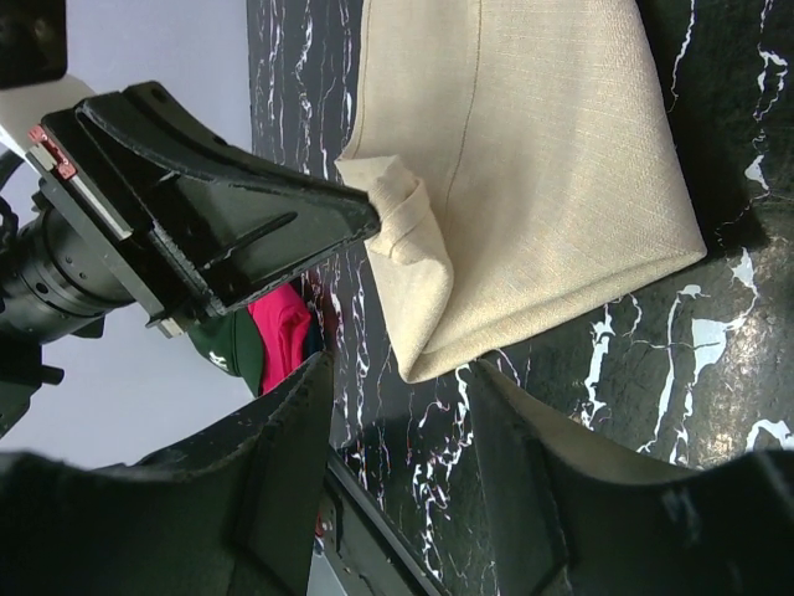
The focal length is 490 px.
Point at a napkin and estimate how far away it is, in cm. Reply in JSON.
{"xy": [532, 162], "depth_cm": 24.1}
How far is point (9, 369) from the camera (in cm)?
24.6
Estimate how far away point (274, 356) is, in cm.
61.6
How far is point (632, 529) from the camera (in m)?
0.049
